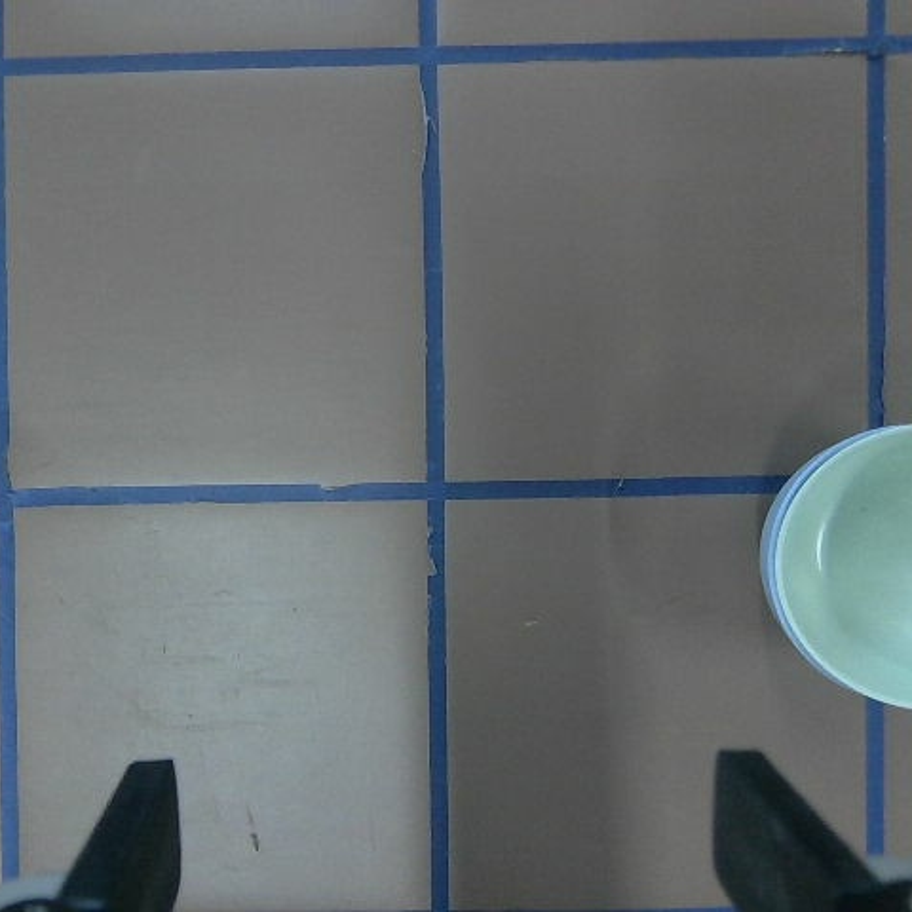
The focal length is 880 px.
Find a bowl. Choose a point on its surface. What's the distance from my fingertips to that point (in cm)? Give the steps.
Where the fingertips would meet: pixel (440, 775), depth ≈ 16.0 cm
Bowl: pixel (867, 550), depth ≈ 47.9 cm
Forward = object depth - fingertip depth = 47.9 - 16.0 = 31.9 cm
Right of the fingertips ≈ 25.7 cm
Down from the fingertips ≈ -0.8 cm
Total distance = √(forward² + right² + down²) = √(31.9² + 25.7² + (-0.8)²) = 41.0 cm
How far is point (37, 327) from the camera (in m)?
0.49
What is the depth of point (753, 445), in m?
0.48
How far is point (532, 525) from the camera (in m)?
0.49
